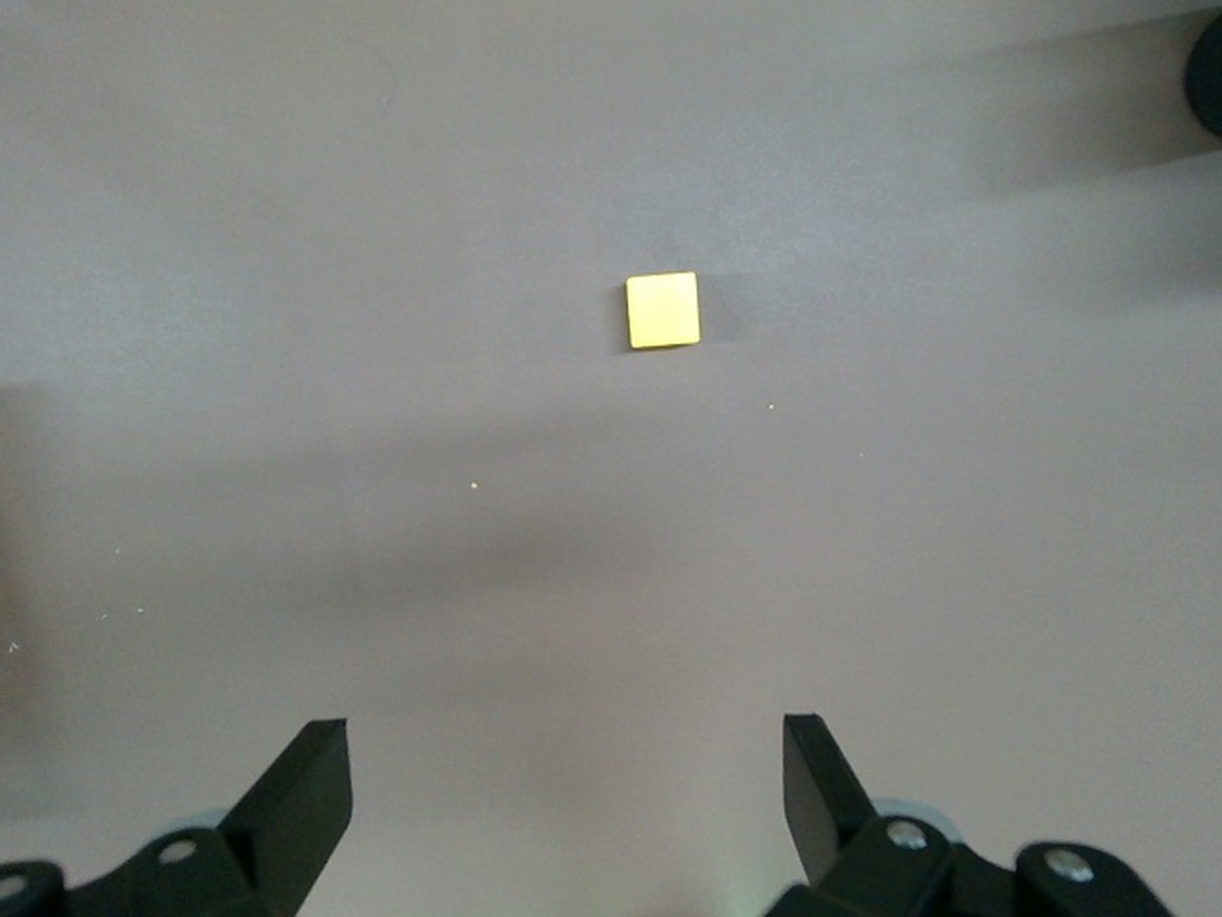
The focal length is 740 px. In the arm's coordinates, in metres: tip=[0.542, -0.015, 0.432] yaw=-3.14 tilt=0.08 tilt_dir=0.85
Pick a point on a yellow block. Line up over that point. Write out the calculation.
Yellow block: at (663, 304)
Spot straight below the gripper: (624, 441)
Offset right in the picture ≈ 0.029 m
Offset up in the picture ≈ 0.105 m
Picture right, in the arm's axes = (cos(yaw), sin(yaw)) = (cos(-3.14), sin(-3.14)) = (-1.000, -0.002)
Picture up, in the arm's axes = (-sin(yaw), cos(yaw)) = (0.002, -1.000)
Move = offset right * picture right + offset up * picture up = 0.029 * (-1.000, -0.002) + 0.105 * (0.002, -1.000) = (-0.029, -0.105) m
Goal = tip + move = (0.542, -0.015) + (-0.029, -0.105) = (0.513, -0.120) m
Distance to move = sqrt((-0.029)^2 + (-0.105)^2) = 0.109 m
Already lined up (within 0.02 m)? 0.109 >= 0.02, so no
